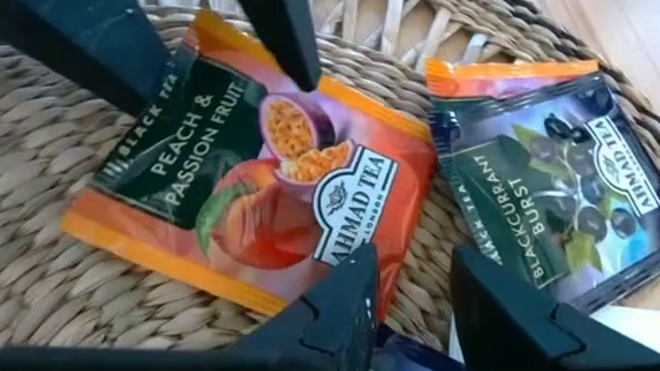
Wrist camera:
Tell me the distance between the camera and the orange-and-dark peach sachet at pixel (x=263, y=192). Round it. Don't use digits.
Answer: Ten centimetres.
Where along the depth axis is the pale beige woven tray at pixel (x=12, y=300), counting from the camera? Round it. Don't use digits.
Answer: Nine centimetres.
What's the distance to the spot at (x=191, y=220) from the camera position? Round it. Don't use digits.
Answer: Ten centimetres.
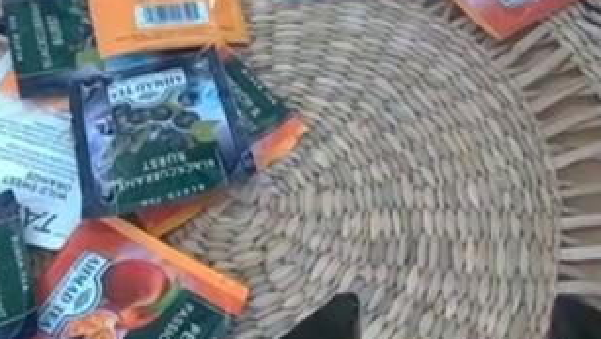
Tell me the distance between the camera and the spot at (x=390, y=204). Round it. Don't use digits.
Answer: Twenty-five centimetres.
Where along the depth axis is the spot at (x=578, y=38), counting from the camera? Round it. Don't use digits.
Answer: Twenty-nine centimetres.
What's the distance to the spot at (x=414, y=12) from the camera position? Round it. Don't use digits.
Answer: Thirty-one centimetres.
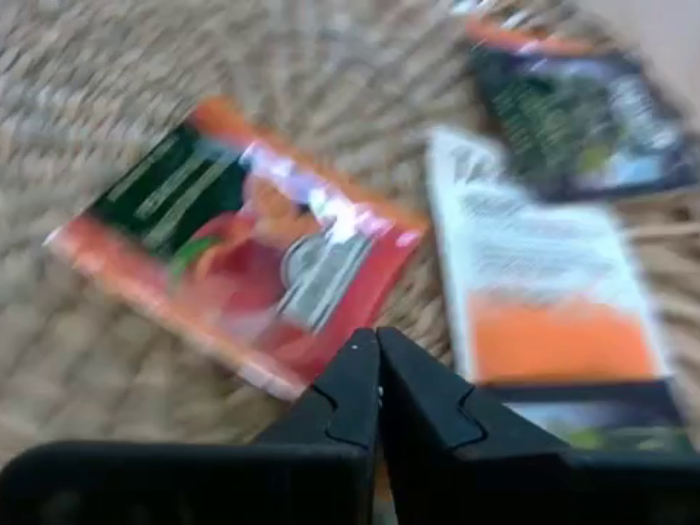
Tell me the distance between the camera and the red-orange sachet at pixel (x=283, y=371). Round it. Don't use digits.
Answer: Eleven centimetres.
Where along the depth axis is the spot at (x=568, y=56), counting from the camera? Round it. Don't use digits.
Answer: Twenty centimetres.
What's the distance to the spot at (x=395, y=108) from the camera position? Round it. Don't use digits.
Answer: Seventeen centimetres.
